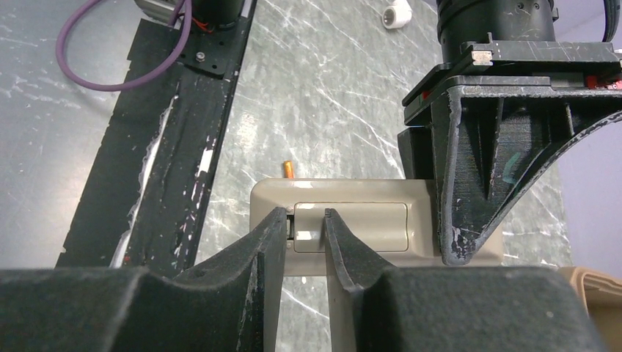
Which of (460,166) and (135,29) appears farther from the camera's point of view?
(135,29)

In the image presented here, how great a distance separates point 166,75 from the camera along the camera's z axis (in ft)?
1.31

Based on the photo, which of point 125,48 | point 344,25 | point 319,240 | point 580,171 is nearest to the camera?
point 319,240

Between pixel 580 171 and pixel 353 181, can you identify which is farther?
pixel 580 171

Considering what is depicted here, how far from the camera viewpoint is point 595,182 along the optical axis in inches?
24.92

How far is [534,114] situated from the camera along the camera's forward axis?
158 millimetres

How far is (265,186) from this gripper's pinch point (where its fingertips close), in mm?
24

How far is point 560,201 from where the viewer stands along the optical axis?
670mm

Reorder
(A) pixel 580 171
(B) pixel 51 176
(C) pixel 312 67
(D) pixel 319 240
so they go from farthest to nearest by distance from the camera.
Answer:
(A) pixel 580 171 → (C) pixel 312 67 → (B) pixel 51 176 → (D) pixel 319 240

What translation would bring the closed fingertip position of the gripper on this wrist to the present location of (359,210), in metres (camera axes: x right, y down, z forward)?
(0.026, -0.001, 0.005)

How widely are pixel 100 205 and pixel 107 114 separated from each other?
106 mm

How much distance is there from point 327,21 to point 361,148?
0.761 ft

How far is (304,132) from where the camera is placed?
46.2 centimetres

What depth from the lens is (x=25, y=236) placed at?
0.989 ft

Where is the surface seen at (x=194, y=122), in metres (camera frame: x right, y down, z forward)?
(-0.155, -0.065, 0.400)

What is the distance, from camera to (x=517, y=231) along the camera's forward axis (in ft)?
1.94

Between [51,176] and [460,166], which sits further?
[51,176]

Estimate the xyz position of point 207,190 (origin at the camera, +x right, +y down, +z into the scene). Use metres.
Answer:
(-0.132, 0.019, 0.386)

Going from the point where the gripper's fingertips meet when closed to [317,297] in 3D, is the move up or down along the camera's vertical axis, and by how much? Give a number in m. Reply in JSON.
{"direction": "down", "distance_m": 0.137}

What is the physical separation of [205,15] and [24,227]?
1.030 ft

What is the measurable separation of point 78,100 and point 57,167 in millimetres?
80

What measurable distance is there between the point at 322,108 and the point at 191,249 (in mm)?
272

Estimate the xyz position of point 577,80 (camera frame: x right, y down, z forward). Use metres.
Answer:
(0.129, -0.047, 0.155)

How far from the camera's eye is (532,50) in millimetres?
145

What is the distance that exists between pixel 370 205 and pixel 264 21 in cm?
43.2

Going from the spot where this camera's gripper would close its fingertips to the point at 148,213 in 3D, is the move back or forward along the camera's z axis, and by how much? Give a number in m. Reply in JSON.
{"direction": "forward", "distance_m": 0.201}

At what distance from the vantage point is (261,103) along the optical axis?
0.45 meters
